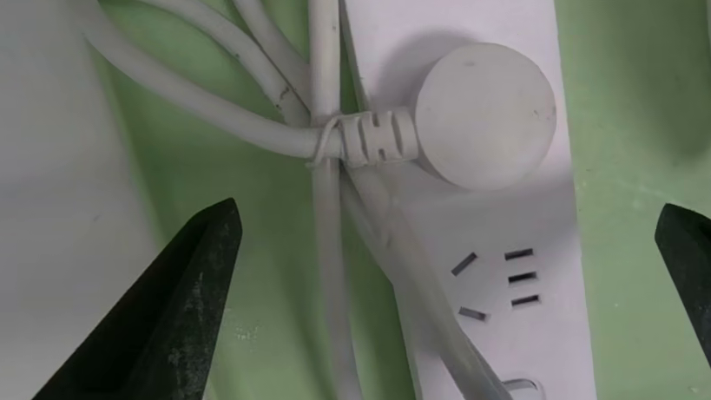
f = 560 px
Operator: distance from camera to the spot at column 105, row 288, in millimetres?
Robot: 173 millimetres
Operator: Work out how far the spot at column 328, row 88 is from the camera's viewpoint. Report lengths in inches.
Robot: 5.0 inches
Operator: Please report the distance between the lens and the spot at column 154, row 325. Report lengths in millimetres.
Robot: 87 millimetres
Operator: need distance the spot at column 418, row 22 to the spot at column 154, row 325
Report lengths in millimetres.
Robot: 86 millimetres
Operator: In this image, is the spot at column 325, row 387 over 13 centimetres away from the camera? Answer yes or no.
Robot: yes
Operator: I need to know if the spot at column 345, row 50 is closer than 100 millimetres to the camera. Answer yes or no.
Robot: no
